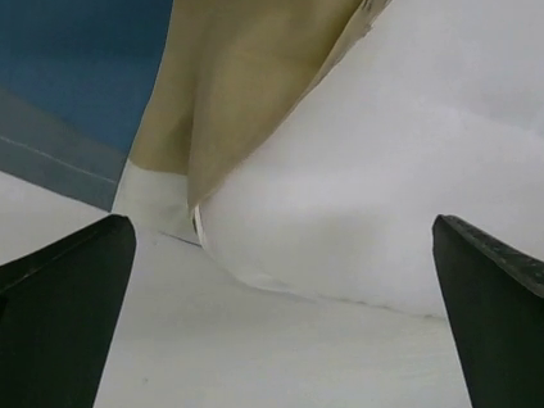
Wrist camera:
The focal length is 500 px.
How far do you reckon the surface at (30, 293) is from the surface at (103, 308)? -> about 3.7 centimetres
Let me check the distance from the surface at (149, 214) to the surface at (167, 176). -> about 2.7 centimetres
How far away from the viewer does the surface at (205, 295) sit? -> about 32.8 centimetres
